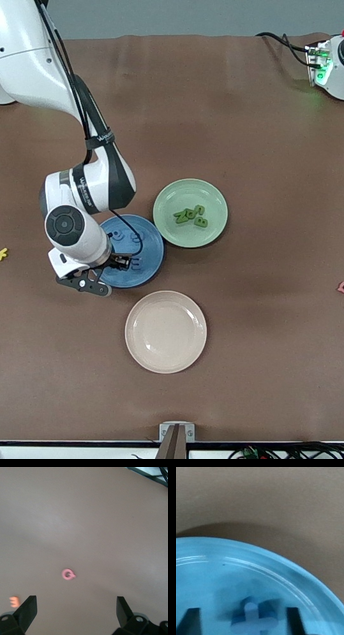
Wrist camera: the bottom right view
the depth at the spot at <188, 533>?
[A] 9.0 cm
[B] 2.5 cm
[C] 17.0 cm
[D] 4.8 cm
[C]
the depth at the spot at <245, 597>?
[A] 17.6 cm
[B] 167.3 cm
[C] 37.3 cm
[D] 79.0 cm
[A]
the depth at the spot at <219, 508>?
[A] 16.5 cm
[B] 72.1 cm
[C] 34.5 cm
[A]
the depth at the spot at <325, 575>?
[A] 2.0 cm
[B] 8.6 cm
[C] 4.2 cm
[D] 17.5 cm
[D]
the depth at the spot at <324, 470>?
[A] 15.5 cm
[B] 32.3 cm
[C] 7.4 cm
[A]
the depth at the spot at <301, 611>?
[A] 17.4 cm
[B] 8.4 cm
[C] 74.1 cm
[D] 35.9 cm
[A]
